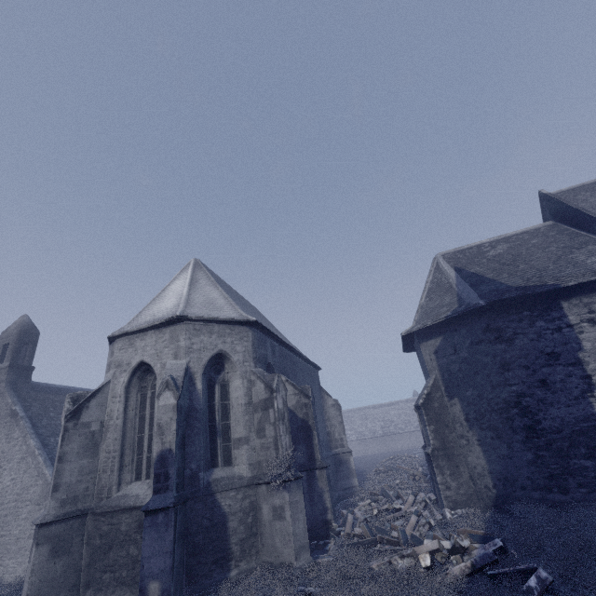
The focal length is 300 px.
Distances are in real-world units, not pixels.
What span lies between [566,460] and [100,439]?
14.7 m

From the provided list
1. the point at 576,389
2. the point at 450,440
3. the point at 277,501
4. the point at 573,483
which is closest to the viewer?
the point at 277,501

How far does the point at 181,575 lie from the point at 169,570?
979 millimetres

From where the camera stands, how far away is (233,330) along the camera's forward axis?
36.4 ft

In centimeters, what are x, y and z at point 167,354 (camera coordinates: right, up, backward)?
(-435, -187, -991)

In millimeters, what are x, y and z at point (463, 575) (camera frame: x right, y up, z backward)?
(3335, -5608, -6012)

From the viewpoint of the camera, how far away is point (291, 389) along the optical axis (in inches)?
505

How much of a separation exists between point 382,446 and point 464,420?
1991 inches

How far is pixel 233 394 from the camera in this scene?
10320mm

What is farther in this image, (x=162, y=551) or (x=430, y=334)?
(x=430, y=334)

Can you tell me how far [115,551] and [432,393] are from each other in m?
12.2

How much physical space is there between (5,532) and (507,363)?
2163 centimetres

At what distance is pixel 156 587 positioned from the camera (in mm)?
6352

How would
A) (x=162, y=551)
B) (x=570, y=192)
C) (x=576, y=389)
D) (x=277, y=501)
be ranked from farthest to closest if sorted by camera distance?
(x=570, y=192) > (x=576, y=389) > (x=277, y=501) > (x=162, y=551)

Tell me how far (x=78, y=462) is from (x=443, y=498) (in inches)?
496

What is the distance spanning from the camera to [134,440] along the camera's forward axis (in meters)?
9.41

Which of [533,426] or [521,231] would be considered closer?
[533,426]

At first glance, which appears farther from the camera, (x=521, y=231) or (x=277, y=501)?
(x=521, y=231)

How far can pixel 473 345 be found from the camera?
39.9 ft

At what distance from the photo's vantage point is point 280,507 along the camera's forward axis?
8.32 m

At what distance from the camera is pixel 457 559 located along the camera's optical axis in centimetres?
629

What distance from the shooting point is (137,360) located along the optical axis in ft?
33.1

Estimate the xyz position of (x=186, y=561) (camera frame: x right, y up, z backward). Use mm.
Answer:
(-2810, -6642, -7523)
